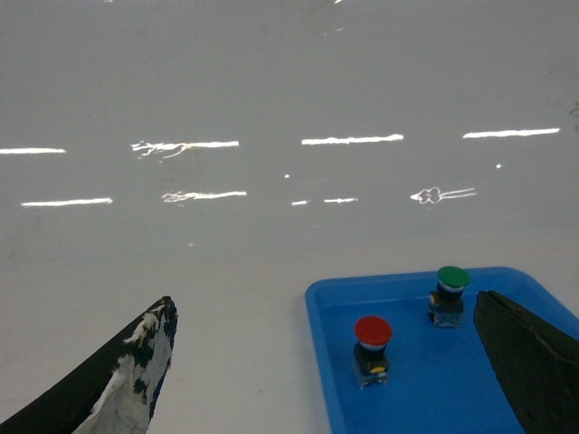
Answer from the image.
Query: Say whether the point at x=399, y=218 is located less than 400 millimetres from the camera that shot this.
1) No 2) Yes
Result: 1
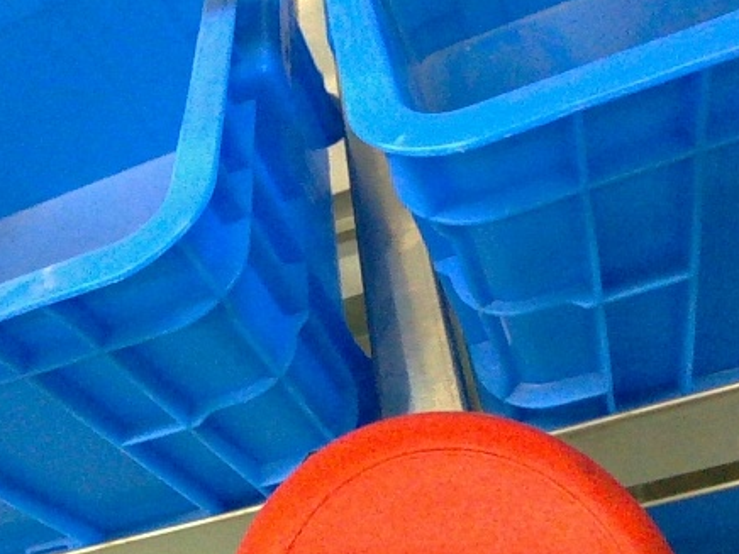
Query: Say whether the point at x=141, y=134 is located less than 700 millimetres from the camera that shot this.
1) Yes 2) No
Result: 1
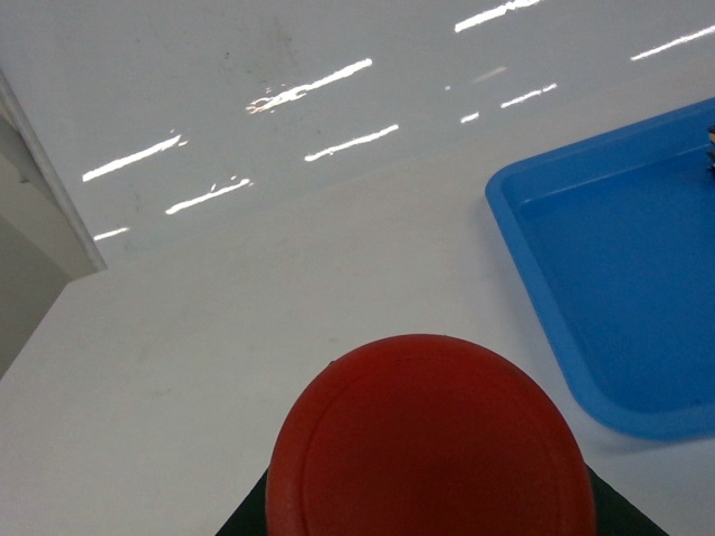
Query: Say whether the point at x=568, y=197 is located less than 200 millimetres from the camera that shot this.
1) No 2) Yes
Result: 1
